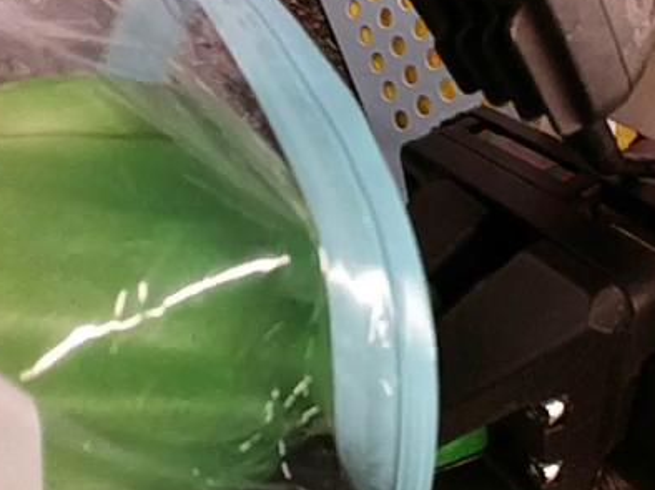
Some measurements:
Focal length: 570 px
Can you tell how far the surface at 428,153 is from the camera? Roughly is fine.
Around 13 centimetres.

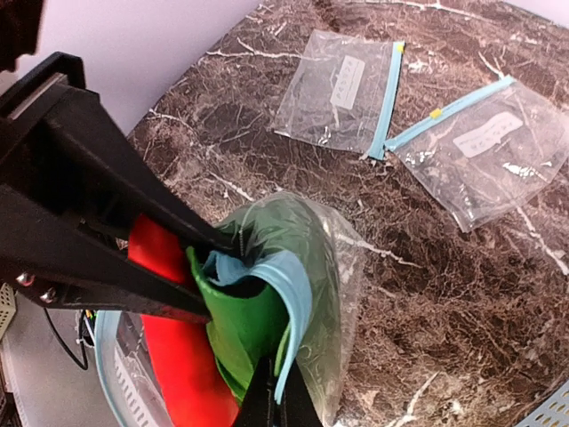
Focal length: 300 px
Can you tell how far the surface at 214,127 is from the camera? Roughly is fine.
Around 43 centimetres.

